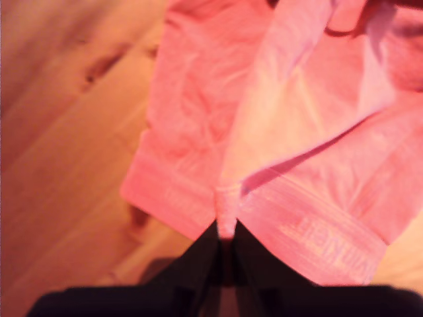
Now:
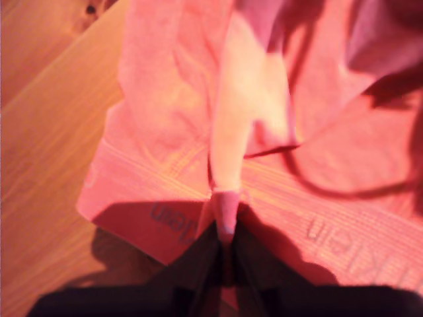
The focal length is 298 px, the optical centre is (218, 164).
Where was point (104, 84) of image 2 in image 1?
[99, 125]
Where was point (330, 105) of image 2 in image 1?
[231, 128]
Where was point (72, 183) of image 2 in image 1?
[80, 189]
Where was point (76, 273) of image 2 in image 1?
[83, 247]
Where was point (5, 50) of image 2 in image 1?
[33, 107]
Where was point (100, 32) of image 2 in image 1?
[96, 93]
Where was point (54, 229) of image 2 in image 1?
[68, 220]
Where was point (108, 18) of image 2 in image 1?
[100, 84]
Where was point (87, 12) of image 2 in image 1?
[86, 80]
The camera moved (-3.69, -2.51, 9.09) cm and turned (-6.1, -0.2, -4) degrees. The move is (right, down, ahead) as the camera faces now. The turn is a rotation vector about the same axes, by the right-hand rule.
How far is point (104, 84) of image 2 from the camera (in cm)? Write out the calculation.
Match in image 1: (99, 125)
Lens distortion: small
Corrected for the turn = (99, 125) rotated by (6.1, 0.2, 4) degrees = (102, 84)
Parallax in x = 102 - 104 = -2 px, too small to triangulate
Estimated depth ≈ 16.6 cm
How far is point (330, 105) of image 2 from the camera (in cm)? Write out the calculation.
Match in image 1: (231, 128)
Lens distortion: small
Corrected for the turn = (231, 128) rotated by (6.1, 0.2, 4) degrees = (236, 96)
Parallax in x = 236 - 330 = -94 px
Pixels from centre = 236 - 218 = 18 px
Depth = (focal length × move right - pixels from centre × move ahead) / parallax = (298 × (-3.69) - 18 × 9.09) / (-94) = (-1099.62 - 163.62) / (-94) = -1263.24 / (-94) = 13.4 cm
